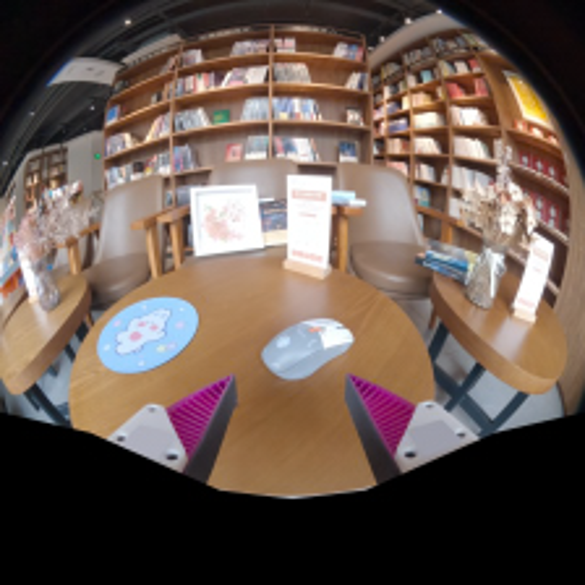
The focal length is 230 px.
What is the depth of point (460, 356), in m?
0.928
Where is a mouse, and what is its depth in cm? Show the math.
Location: (296, 351)
Edges: (292, 324), (319, 366)
Apparent size = √((319 - 292)² + (366 - 324)²) = 50 px
True size ≈ 6.4 cm
Depth = focal length × true size / apparent size = 230 × 6.4 / 50 = 29.4 cm
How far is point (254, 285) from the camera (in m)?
0.464
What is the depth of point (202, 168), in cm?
163.7
